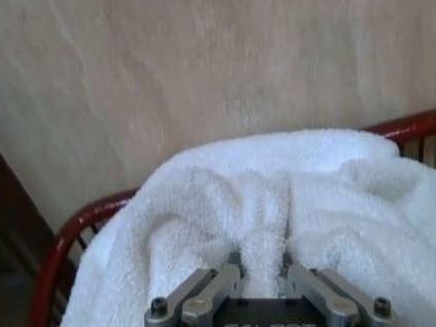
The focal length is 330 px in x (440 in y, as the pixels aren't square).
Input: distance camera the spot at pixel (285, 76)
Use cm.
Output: 26.2 centimetres
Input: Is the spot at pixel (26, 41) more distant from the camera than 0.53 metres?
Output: No
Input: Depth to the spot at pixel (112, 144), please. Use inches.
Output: 12.0 inches
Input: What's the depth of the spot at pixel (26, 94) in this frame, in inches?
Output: 11.3 inches
